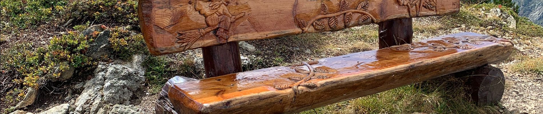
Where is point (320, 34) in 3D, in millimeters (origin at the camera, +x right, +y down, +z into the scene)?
(694, -320, 5578)

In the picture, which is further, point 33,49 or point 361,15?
point 33,49

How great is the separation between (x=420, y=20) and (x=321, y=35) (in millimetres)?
2124

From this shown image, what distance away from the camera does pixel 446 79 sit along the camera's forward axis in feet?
11.9

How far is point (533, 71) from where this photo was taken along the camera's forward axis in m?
4.53

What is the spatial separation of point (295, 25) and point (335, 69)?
0.39 m

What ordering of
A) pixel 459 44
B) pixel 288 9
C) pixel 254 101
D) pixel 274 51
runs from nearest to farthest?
1. pixel 254 101
2. pixel 288 9
3. pixel 459 44
4. pixel 274 51

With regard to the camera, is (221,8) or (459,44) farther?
(459,44)

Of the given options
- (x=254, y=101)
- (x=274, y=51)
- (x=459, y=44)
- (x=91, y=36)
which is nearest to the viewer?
(x=254, y=101)

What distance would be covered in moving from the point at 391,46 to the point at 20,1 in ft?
14.5

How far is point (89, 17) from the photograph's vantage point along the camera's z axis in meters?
4.35

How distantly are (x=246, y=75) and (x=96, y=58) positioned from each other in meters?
2.05

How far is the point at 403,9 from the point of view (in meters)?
3.21

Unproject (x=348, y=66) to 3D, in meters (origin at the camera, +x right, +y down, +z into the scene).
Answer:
(0.52, 0.07, 2.67)

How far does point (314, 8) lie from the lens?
8.76ft

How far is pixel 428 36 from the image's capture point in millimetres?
5801

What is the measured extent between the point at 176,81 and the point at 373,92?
132 cm

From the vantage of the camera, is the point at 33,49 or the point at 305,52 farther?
the point at 305,52

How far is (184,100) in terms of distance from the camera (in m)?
2.01

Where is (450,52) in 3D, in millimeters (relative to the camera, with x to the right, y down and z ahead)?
(1388, -39, 3066)

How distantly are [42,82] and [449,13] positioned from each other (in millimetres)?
3795

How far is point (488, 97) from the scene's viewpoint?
11.5 ft

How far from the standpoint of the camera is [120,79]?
3.48 m
